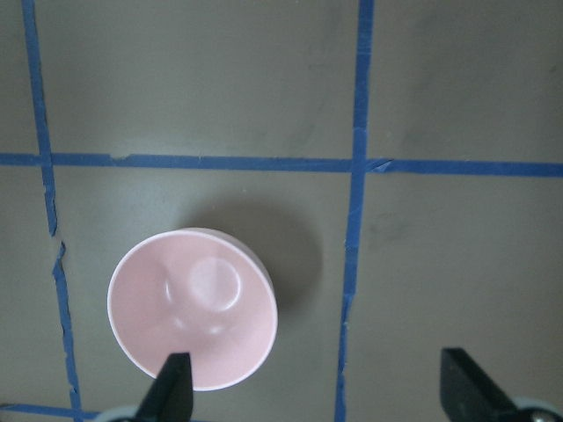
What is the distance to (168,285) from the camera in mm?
332

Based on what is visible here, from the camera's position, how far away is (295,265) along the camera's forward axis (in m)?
0.322

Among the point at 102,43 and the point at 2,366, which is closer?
the point at 102,43

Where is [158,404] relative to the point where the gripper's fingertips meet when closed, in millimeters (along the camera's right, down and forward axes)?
(-46, -5, -49)

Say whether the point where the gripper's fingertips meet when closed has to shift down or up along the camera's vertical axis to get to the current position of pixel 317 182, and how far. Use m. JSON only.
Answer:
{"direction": "up", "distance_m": 0.080}

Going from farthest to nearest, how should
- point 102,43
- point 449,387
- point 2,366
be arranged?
point 2,366 > point 102,43 > point 449,387

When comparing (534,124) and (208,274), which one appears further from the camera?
(208,274)

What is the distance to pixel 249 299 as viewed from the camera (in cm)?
31.9

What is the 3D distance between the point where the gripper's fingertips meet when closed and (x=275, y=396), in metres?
0.220

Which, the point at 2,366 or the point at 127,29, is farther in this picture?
the point at 2,366

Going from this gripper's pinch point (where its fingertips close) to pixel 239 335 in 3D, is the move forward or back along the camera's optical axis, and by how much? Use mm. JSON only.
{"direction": "forward", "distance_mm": 155}

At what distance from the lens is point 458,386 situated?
131 mm

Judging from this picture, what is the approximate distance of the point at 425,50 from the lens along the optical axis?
27.2cm

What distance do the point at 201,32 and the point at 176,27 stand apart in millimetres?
18

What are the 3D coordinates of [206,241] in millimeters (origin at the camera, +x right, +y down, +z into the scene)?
(-58, 22, 311)

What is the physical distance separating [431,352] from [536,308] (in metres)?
0.085

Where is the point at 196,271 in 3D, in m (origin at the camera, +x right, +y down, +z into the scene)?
(-0.069, 0.047, 0.327)

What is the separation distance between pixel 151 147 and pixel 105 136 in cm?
3.7

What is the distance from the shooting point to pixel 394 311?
1.054 ft

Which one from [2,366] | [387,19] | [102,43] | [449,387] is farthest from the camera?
[2,366]

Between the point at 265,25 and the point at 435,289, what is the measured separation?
0.756ft

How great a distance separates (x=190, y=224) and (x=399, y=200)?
6.36 inches

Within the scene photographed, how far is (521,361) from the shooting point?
1.049 feet

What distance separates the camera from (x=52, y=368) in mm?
372

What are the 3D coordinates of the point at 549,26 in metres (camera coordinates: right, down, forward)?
(0.171, -0.120, 0.260)

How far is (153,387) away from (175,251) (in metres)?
0.198

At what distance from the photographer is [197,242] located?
31.0 centimetres
